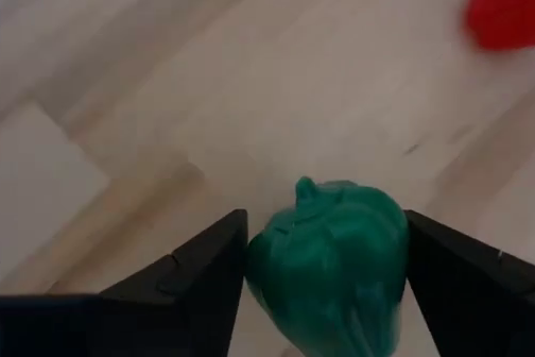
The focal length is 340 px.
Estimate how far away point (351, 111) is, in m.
0.140
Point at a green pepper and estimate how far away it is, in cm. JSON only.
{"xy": [328, 250], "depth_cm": 8.6}
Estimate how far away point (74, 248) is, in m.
0.123
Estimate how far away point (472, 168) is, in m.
0.148
